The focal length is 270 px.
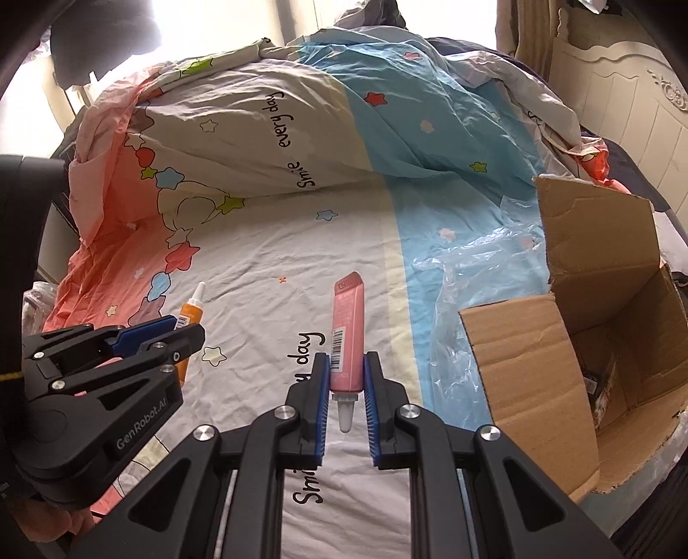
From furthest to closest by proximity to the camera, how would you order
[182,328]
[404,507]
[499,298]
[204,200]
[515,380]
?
1. [204,200]
2. [499,298]
3. [404,507]
4. [182,328]
5. [515,380]

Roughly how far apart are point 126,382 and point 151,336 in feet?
0.234

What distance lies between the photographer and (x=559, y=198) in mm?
147

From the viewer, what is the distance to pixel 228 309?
0.350 metres

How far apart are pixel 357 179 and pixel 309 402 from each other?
1.433 feet

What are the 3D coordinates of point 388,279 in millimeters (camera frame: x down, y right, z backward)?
(-19, 58, -353)

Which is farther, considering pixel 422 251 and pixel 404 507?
pixel 422 251

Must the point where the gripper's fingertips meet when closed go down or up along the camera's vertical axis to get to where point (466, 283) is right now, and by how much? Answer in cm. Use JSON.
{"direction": "up", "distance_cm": 4.9}

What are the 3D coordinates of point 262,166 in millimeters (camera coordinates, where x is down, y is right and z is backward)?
(-222, -144, -407)

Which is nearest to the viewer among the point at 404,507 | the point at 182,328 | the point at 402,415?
the point at 402,415

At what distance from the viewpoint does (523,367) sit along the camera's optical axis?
118 millimetres

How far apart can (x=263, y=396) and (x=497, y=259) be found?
1.171 feet

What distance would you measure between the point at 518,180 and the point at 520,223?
12.4cm

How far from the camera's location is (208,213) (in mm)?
482

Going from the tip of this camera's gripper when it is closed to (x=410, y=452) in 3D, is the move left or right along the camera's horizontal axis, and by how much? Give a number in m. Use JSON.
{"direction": "right", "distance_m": 0.017}

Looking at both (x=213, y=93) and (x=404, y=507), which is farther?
(x=213, y=93)

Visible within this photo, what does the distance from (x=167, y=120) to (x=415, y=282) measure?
531 millimetres

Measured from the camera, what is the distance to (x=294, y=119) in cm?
36.3

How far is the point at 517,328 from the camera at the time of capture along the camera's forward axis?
13.2cm

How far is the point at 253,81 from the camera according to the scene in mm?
353

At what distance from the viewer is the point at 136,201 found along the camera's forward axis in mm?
420

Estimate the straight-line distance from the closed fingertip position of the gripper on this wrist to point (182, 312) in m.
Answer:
0.118

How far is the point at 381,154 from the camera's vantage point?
39.8 cm

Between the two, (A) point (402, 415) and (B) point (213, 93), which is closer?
(A) point (402, 415)

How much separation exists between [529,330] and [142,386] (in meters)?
0.201

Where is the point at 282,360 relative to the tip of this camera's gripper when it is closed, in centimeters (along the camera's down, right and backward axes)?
(4.4, -7.6, -17.6)

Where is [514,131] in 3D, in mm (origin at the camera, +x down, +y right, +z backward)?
(-323, 339, -372)
